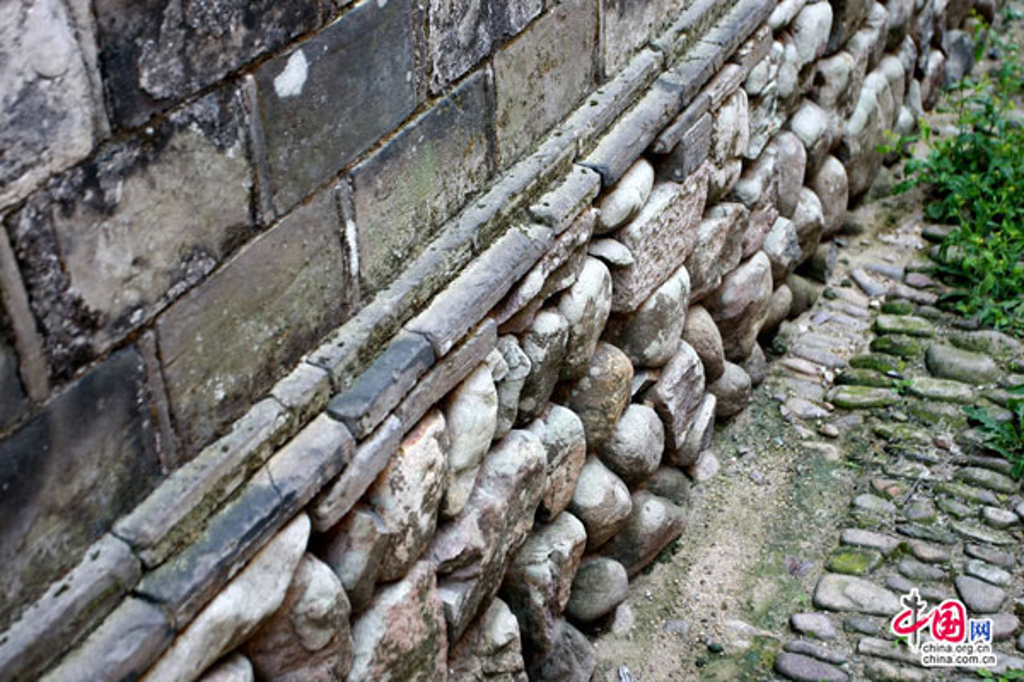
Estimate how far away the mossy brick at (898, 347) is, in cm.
451.6
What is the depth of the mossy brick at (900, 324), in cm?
460.9
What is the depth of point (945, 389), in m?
4.266
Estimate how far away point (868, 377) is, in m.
4.383
